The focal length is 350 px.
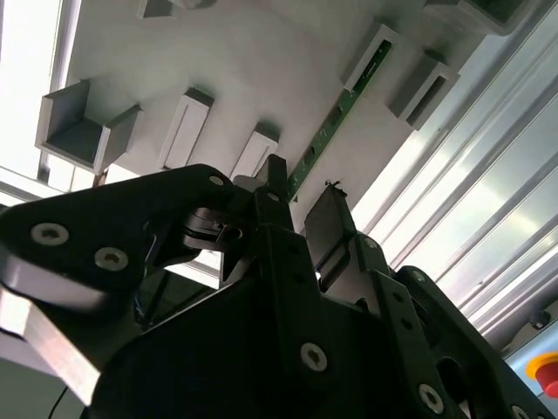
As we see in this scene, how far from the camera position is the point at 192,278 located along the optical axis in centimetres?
30.5

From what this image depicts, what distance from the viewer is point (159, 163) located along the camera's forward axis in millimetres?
235

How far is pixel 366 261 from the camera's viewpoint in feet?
0.36

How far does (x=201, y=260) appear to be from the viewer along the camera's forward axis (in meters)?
0.29

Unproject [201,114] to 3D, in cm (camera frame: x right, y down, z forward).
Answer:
(-4.7, -5.7, 21.1)

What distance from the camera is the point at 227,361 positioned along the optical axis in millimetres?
64

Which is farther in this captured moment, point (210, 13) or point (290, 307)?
point (210, 13)

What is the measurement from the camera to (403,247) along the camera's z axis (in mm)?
278

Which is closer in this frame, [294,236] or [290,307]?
[290,307]

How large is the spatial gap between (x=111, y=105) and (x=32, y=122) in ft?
0.21

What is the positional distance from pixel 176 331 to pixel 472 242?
26.9 centimetres

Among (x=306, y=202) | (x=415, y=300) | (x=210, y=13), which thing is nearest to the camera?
(x=415, y=300)

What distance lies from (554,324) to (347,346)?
0.28 meters

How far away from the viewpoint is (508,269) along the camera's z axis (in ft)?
0.93

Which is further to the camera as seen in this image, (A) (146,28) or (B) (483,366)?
(A) (146,28)

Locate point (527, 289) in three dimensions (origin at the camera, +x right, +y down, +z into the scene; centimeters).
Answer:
(21.3, 7.0, 29.2)

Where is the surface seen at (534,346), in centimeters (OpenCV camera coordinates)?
(20.8, 11.3, 27.7)

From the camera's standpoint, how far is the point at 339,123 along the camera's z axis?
20.2 centimetres

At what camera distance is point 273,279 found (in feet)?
0.25

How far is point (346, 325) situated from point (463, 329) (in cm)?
4.1

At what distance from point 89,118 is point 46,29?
0.06m

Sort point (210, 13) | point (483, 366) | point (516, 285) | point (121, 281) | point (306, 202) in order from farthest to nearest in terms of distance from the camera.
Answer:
point (516, 285) > point (306, 202) > point (210, 13) > point (483, 366) > point (121, 281)

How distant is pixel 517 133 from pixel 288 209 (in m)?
0.20
